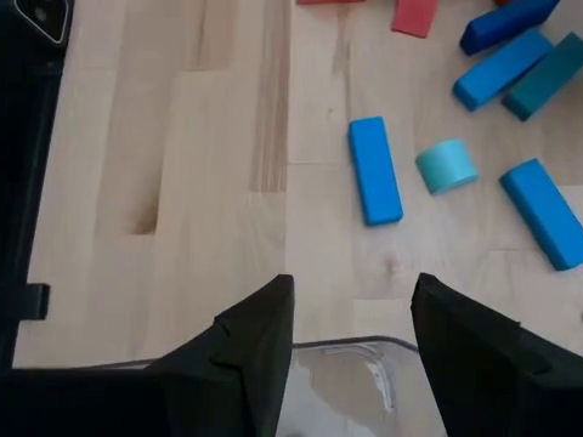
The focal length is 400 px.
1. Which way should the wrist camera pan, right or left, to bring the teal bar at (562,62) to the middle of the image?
right
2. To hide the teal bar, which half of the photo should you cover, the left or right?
right
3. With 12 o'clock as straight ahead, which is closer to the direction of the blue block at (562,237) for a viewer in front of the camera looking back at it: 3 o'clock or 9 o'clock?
9 o'clock
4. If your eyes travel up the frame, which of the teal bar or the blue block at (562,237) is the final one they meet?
the teal bar
